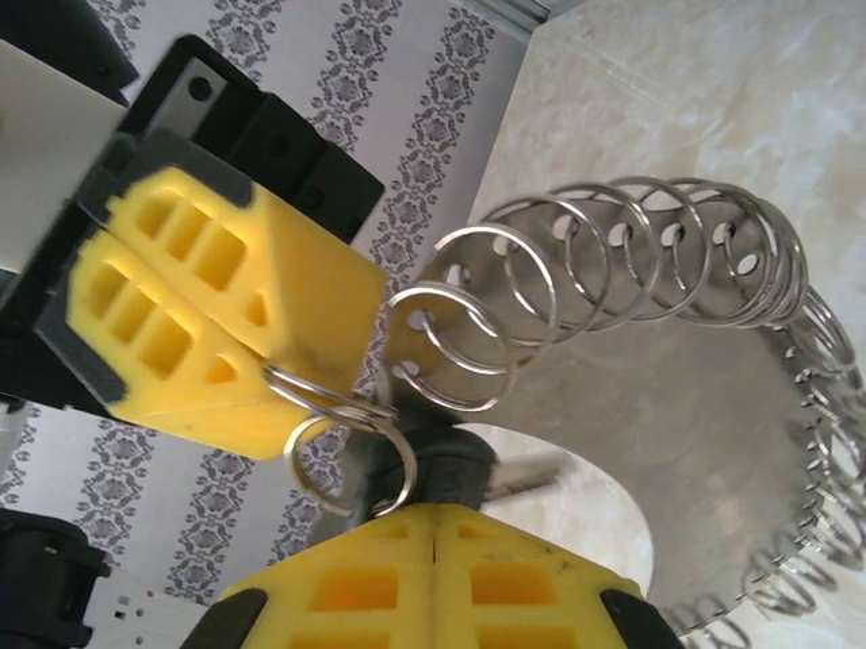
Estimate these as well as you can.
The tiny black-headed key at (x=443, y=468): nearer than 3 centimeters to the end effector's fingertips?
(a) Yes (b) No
a
